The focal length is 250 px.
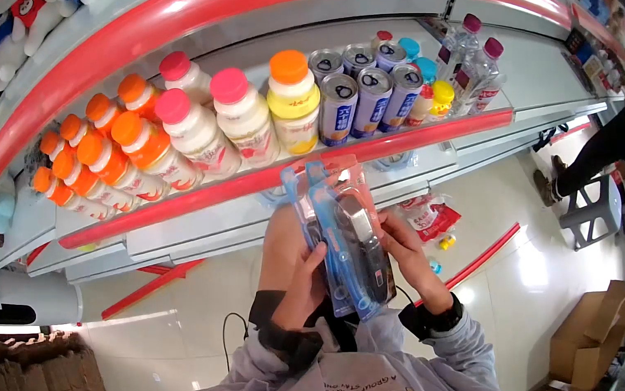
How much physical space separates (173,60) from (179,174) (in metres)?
0.169

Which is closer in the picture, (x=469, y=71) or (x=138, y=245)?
(x=469, y=71)

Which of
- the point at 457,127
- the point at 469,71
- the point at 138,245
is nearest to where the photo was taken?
the point at 469,71

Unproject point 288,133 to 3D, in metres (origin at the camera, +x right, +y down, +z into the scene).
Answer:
(-0.033, -0.085, 0.342)

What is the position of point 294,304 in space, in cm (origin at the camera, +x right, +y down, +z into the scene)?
(-2.3, 15.1, 33.0)

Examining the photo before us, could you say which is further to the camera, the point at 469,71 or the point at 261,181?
the point at 261,181

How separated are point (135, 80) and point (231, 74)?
13.9 cm

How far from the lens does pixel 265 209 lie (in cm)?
74.9

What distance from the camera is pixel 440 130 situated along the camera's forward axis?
474mm

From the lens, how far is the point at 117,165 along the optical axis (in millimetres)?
268

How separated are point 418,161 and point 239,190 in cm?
56.7

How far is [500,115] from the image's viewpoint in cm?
46.4

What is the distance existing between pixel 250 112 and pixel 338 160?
136 mm

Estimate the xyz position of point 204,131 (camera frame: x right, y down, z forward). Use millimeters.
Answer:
(-130, -78, 282)

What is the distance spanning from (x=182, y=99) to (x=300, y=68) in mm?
132

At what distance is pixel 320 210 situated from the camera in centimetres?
28.0

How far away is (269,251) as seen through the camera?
59.1 centimetres

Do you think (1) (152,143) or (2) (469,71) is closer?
(1) (152,143)

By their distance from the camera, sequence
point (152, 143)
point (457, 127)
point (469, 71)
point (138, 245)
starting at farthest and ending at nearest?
point (138, 245) > point (457, 127) > point (469, 71) > point (152, 143)

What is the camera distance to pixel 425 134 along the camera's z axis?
0.472 m

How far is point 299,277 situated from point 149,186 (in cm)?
27.8

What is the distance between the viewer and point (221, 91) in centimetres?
23.5

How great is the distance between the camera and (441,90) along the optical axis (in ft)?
1.204
